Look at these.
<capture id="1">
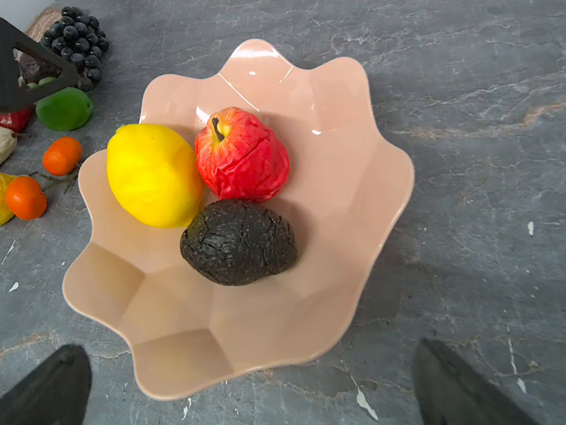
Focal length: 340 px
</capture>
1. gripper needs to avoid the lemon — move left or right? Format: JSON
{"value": "right"}
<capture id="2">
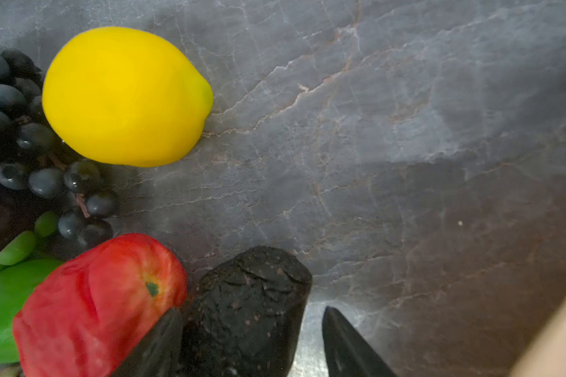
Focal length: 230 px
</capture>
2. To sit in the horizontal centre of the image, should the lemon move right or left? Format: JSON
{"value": "right"}
